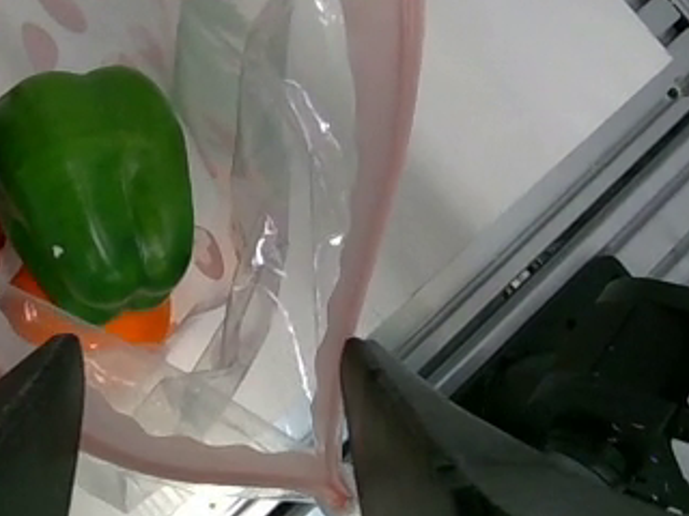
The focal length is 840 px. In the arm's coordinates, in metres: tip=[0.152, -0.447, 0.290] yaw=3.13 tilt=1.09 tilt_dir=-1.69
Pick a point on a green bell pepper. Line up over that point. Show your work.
Green bell pepper: pixel (91, 188)
Going straight down, the gripper lands at: (104, 407)
Gap right in the image ≈ -0.018 m
Gap up in the image ≈ 0.071 m
Image right, in the arm's axes = (cos(yaw), sin(yaw)) = (cos(3.13), sin(3.13)) = (-1.000, 0.012)
Image up, in the arm's axes = (-sin(yaw), cos(yaw)) = (-0.012, -1.000)
Move = gap right × image right + gap up × image up = -0.018 × (-1.000, 0.012) + 0.071 × (-0.012, -1.000) = (0.017, -0.071) m
Target = tip + move = (0.152, -0.447) + (0.017, -0.071) = (0.169, -0.518) m
Length of the move = √(0.017² + (-0.071)²) = 0.073 m
Lined up before moving (within 0.02 m)? 0.073 ≥ 0.02, so no
